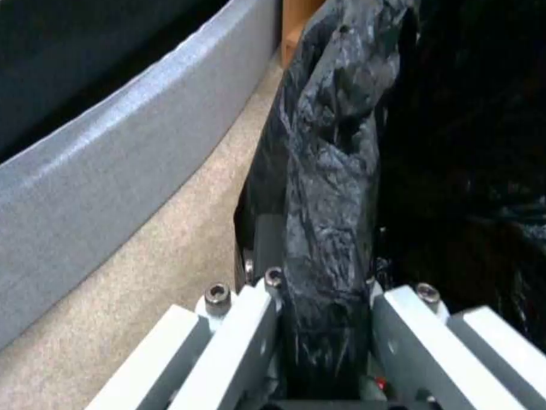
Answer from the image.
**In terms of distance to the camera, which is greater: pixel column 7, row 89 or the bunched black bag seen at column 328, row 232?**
pixel column 7, row 89

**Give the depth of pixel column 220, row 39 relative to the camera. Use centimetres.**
About 57.9 centimetres from the camera.

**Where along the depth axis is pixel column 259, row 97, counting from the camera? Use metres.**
Close to 0.767 metres.

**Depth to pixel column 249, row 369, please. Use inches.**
Roughly 3.1 inches from the viewpoint.

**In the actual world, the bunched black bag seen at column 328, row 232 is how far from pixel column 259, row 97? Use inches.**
Close to 27.9 inches.

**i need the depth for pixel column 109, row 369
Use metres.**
0.429 metres or so.

